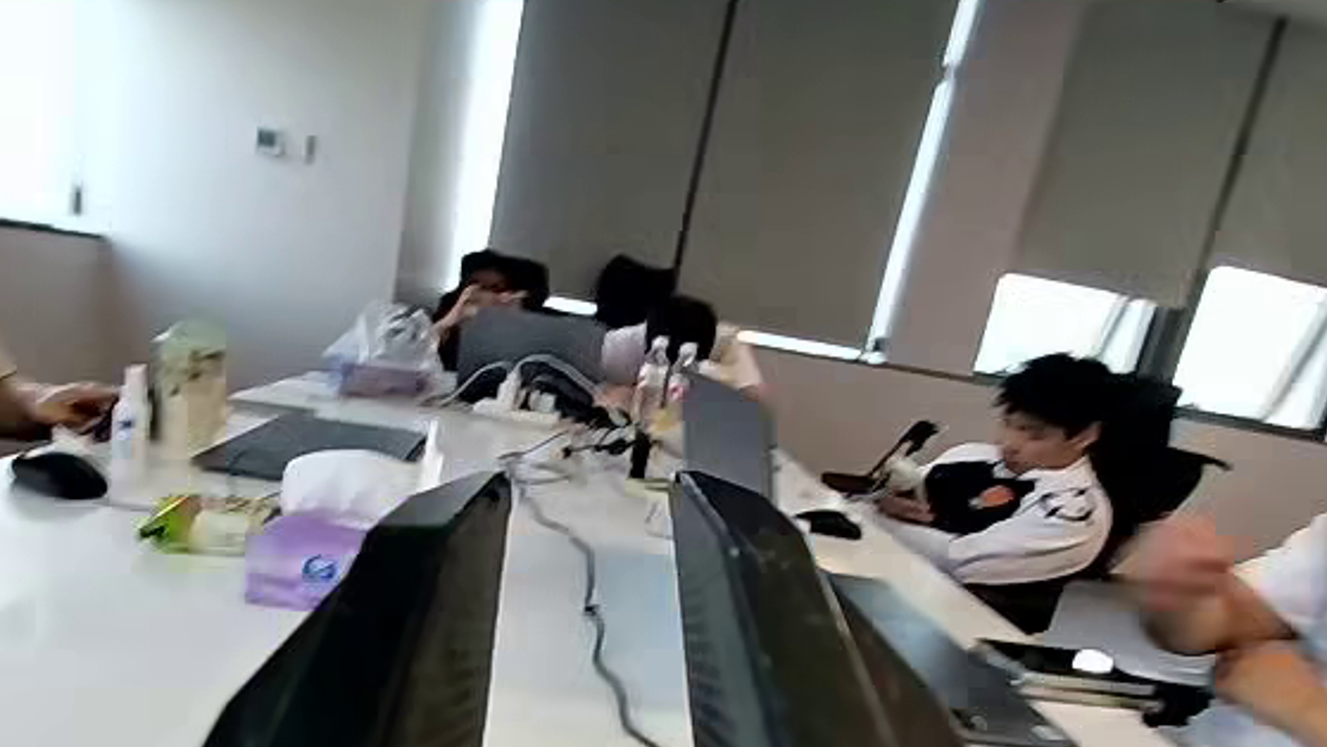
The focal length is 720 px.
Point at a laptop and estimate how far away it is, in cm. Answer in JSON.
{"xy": [990, 712], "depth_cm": 57.9}
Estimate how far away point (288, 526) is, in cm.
58.3
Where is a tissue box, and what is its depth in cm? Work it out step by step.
Position in the image: (303, 553)
Endpoints: (298, 607), (311, 513)
Apparent size = sqrt((311 - 298)**2 + (607 - 513)**2) = 95 px
Physical size ~ 7.5 cm
Distance from the camera = focal length * physical size / apparent size = 720 * 7.5 / 95 = 56.8 cm
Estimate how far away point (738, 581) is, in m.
0.067
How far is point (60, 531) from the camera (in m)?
0.640
